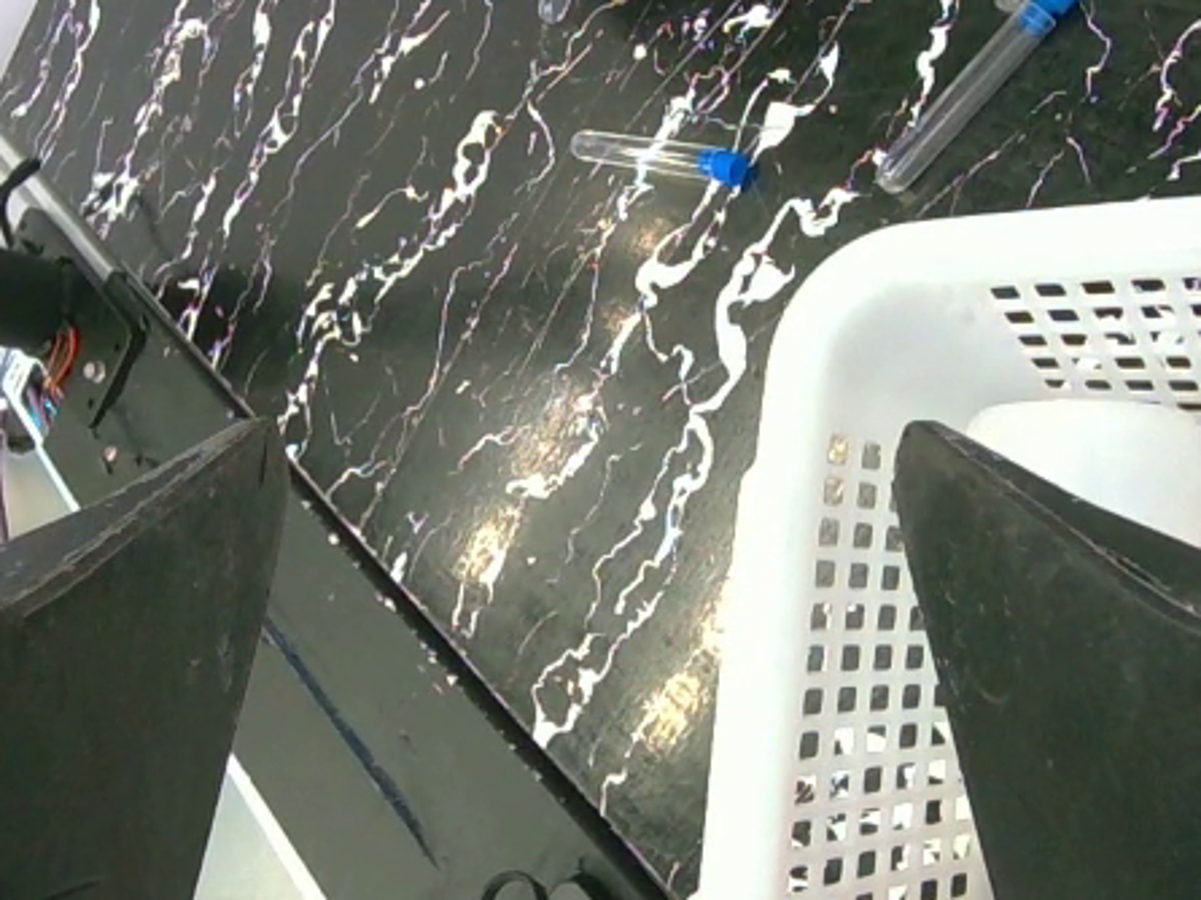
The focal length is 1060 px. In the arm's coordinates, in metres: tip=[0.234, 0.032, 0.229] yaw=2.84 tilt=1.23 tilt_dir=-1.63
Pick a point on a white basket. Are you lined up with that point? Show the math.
White basket: at (994, 327)
Where the gripper would land if it went straight down: (1001, 534)
Offset right in the image ≈ 0.024 m
Offset up in the image ≈ 0.045 m
Image right, in the arm's axes = (cos(yaw), sin(yaw)) = (cos(2.84), sin(2.84)) = (-0.955, 0.297)
Image up, in the arm's axes = (-sin(yaw), cos(yaw)) = (-0.297, -0.955)
Move = offset right × image right + offset up × image up = 0.024 × (-0.955, 0.297) + 0.045 × (-0.297, -0.955) = (-0.036, -0.036) m
Target = tip + move = (0.234, 0.032) + (-0.036, -0.036) = (0.198, -0.004) m
Length of the move = √((-0.036)² + (-0.036)²) = 0.051 m
Lined up (within 0.02 m)? 0.051 ≥ 0.02, so no
